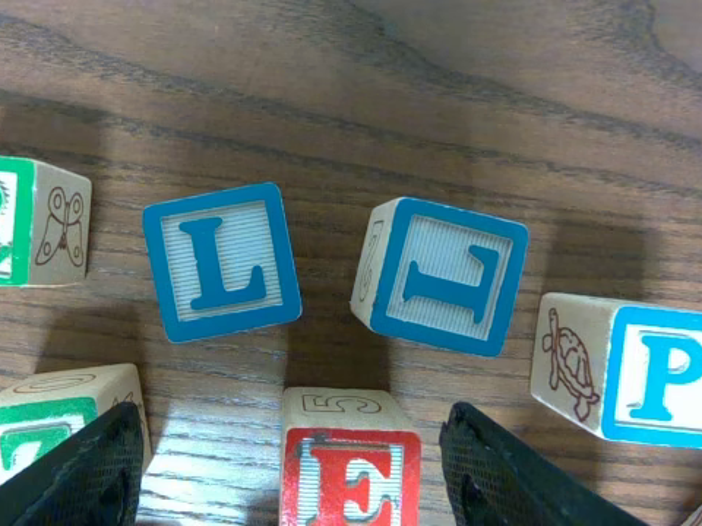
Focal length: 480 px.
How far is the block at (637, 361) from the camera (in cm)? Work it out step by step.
Physical span ~ 3.1 cm
Edge pixels: (627, 442), (645, 304)
Span in the image = sqrt((645 - 627)**2 + (442 - 304)**2) = 139 px
Depth = focal length * physical span / span in the image = 480 * 3.1 / 139 = 10.7 cm
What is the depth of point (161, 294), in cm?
10.1
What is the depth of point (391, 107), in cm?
13.1
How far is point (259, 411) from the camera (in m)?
0.13
